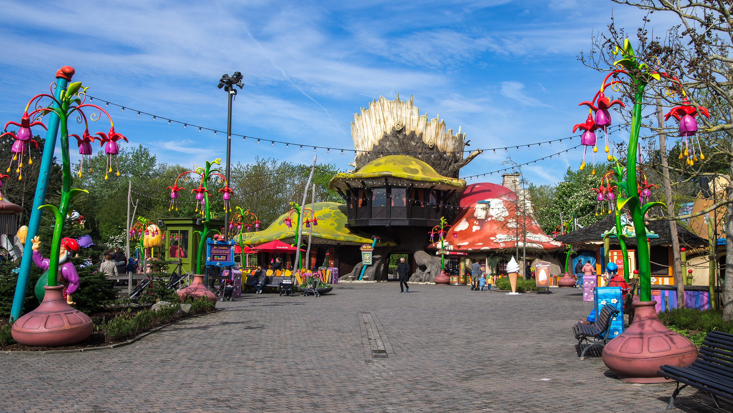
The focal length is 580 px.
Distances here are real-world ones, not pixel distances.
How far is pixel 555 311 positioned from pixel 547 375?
9.62 m

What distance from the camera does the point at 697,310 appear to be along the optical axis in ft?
38.3

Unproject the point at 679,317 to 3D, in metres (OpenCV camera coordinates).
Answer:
(6.03, 2.13, 11.17)

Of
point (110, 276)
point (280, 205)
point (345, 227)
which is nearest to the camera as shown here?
point (110, 276)

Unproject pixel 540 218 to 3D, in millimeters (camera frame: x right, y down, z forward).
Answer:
(16579, 1139, 55000)

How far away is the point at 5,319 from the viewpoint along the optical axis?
11680 millimetres

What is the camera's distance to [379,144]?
43719 millimetres

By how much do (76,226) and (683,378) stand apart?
11601mm

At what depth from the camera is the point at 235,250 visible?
1500 inches

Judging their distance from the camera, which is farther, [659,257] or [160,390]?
[659,257]

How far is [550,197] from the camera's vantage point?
7662 cm

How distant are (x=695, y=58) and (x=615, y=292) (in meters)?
4.28

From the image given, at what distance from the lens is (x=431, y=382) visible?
24.5 ft

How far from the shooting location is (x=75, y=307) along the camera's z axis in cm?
1165

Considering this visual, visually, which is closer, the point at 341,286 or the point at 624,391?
the point at 624,391

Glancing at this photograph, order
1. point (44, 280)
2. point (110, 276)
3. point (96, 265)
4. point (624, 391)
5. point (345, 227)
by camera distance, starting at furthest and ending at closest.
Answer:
point (345, 227) → point (110, 276) → point (96, 265) → point (44, 280) → point (624, 391)

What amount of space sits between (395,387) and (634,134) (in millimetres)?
4741

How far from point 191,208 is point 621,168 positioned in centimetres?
4986

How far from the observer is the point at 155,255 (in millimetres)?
29812

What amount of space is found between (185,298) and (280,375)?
28.2 ft

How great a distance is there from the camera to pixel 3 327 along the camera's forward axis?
9.75m

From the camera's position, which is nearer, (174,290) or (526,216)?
(174,290)

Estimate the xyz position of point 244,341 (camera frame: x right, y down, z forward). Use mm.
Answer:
(-2245, 2483, 10695)
